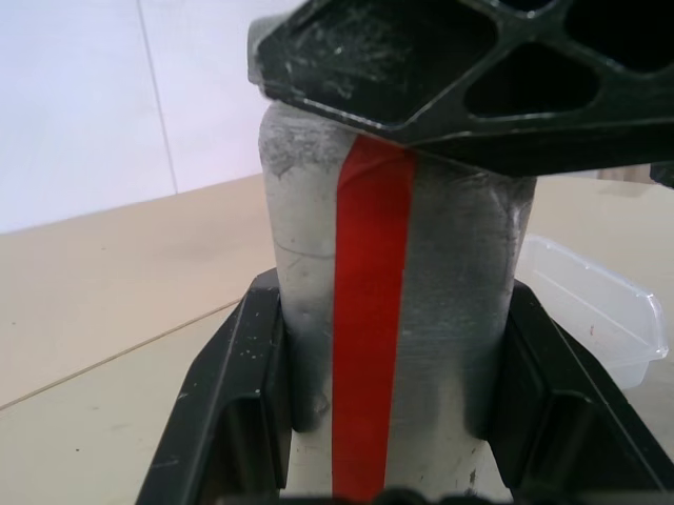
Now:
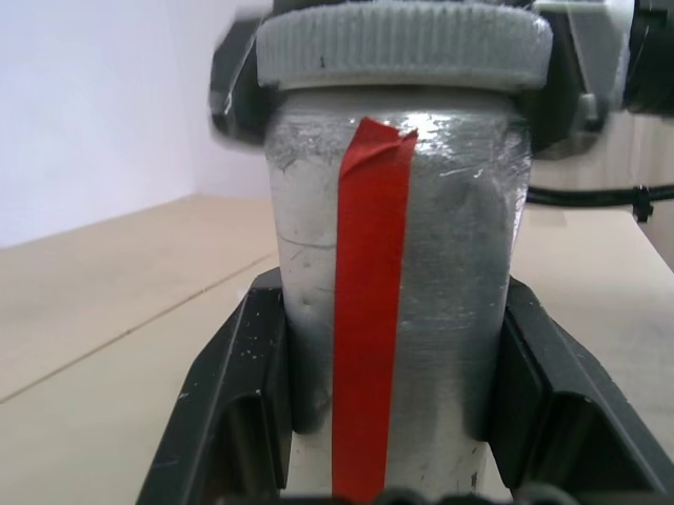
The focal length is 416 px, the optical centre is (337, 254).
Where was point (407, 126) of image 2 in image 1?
moved
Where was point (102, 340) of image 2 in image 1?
hidden
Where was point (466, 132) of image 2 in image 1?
moved
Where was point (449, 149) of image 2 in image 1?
moved
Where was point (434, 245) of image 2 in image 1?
moved
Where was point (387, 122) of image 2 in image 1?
moved
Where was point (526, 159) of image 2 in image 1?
moved
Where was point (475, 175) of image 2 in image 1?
moved
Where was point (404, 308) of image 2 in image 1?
moved
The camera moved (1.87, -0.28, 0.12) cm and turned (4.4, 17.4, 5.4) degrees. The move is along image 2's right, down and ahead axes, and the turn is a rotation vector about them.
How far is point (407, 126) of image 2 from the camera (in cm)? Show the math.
Same point in image 1: it moved, so can't triangulate
Depth by eye ≈ 5.6 cm
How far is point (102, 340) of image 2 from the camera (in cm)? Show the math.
Same point in image 1: hidden, so can't triangulate
Depth by eye ≈ 30.9 cm
